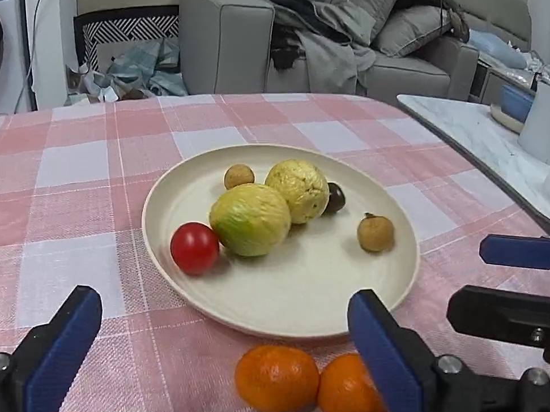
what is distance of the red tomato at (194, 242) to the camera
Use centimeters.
20.5 centimeters
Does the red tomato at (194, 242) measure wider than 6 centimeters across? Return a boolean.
False
